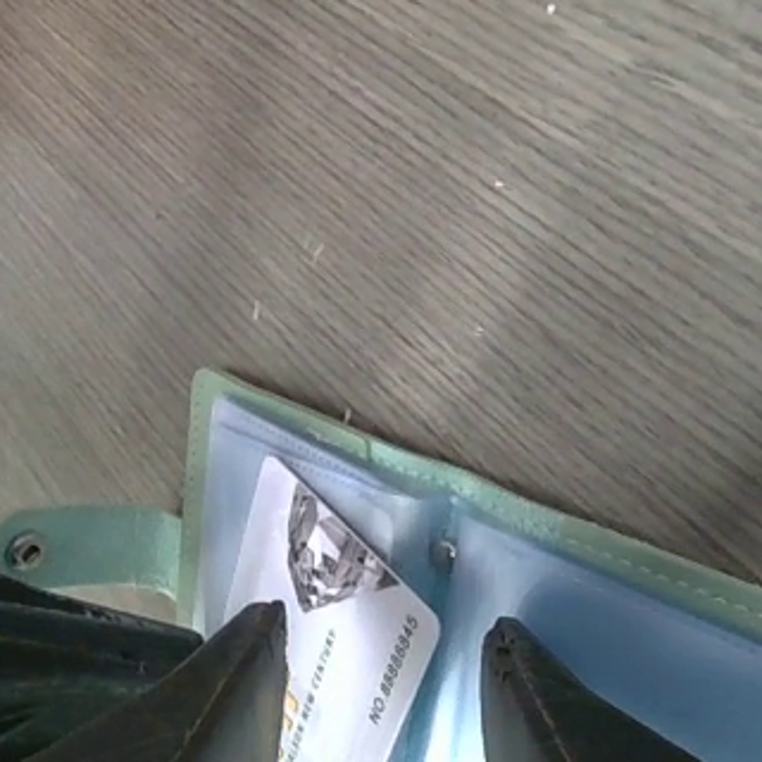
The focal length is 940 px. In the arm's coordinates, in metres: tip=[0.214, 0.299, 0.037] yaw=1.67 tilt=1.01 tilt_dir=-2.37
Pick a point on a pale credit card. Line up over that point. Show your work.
Pale credit card: pixel (363, 636)
Going straight down, the gripper lands at: (427, 618)
Gap right in the picture ≈ -0.016 m
Gap up in the picture ≈ -0.005 m
Picture right, in the arm's axes = (cos(yaw), sin(yaw)) = (cos(1.67), sin(1.67)) = (-0.099, 0.995)
Picture up, in the arm's axes = (-sin(yaw), cos(yaw)) = (-0.995, -0.099)
Move = gap right × picture right + gap up × picture up = -0.016 × (-0.099, 0.995) + (-0.005) × (-0.995, -0.099) = (0.007, -0.015) m
Target = tip + move = (0.214, 0.299) + (0.007, -0.015) = (0.221, 0.284) m
Length of the move = √(0.007² + (-0.015)²) = 0.017 m
Lined up before moving (within 0.02 m)? 0.017 < 0.02, so yes
